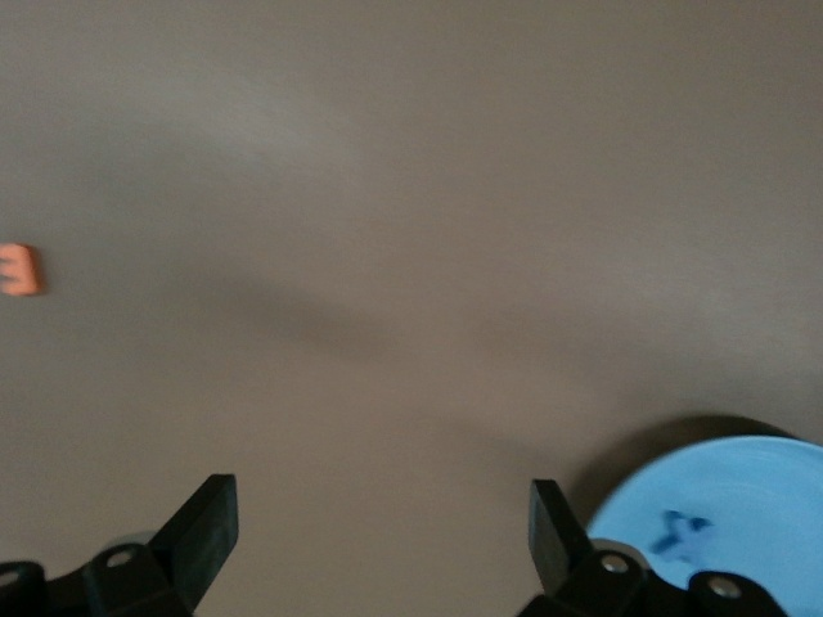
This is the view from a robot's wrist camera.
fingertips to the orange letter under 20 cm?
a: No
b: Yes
a: No
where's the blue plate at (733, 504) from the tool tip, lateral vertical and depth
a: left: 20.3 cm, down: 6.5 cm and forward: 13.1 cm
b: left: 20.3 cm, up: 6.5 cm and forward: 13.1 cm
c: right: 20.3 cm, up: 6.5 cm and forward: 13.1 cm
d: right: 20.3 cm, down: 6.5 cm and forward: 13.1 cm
d: right: 20.3 cm, down: 6.5 cm and forward: 13.1 cm
